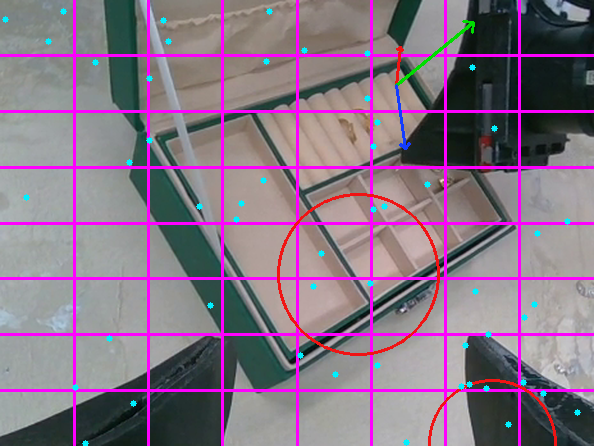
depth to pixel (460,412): 40.4 cm
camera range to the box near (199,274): 35.9 cm
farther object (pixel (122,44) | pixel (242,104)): pixel (242,104)
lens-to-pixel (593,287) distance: 50.4 cm
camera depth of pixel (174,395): 10.4 cm
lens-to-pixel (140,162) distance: 36.3 cm
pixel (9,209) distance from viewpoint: 36.0 cm
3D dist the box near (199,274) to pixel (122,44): 13.9 cm
